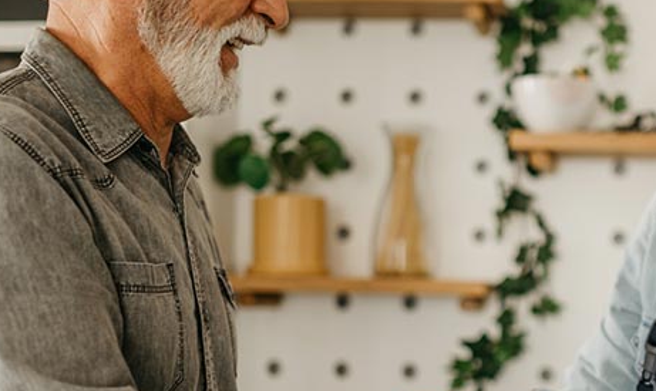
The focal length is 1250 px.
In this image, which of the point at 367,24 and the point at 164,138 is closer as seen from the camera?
the point at 164,138

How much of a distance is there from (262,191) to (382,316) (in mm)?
430

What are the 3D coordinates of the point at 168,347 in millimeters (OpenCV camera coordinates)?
(-177, 170, 1418)

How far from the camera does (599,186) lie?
3.01m

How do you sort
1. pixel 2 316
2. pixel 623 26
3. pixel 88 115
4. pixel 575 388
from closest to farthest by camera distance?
pixel 2 316 → pixel 88 115 → pixel 575 388 → pixel 623 26

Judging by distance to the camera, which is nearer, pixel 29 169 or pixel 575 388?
pixel 29 169

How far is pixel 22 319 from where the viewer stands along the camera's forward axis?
122cm

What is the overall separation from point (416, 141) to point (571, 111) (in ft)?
1.29

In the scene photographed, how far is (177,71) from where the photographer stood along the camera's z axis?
5.09 feet

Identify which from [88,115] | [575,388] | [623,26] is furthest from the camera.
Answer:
[623,26]

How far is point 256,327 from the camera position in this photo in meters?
3.18

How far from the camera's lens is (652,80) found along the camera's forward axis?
2994 mm

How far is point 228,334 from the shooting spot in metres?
1.63

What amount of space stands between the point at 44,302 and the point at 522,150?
1769 mm

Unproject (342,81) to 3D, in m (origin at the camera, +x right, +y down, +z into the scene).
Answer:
(0.04, -0.29, 3.15)

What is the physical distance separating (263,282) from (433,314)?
434 millimetres

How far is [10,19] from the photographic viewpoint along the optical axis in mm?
2927

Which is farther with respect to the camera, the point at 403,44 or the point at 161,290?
the point at 403,44

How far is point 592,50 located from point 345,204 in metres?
0.72

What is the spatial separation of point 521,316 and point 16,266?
197 centimetres

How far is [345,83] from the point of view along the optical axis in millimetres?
3150

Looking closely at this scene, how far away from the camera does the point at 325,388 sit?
3131 mm

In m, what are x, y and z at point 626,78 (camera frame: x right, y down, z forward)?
(0.73, -0.28, 3.01)
